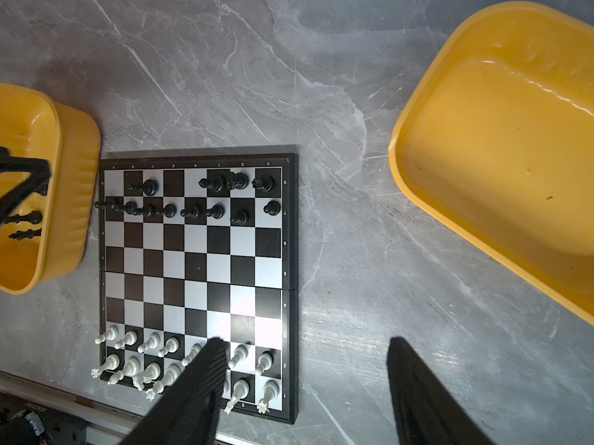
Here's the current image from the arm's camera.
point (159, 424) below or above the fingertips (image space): below
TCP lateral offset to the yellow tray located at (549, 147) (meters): 0.23 right
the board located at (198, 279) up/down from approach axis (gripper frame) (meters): 0.15 down
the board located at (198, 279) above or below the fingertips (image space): above
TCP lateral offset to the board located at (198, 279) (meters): 0.13 left
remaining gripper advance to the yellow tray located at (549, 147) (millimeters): 182
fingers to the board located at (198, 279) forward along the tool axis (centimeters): 20
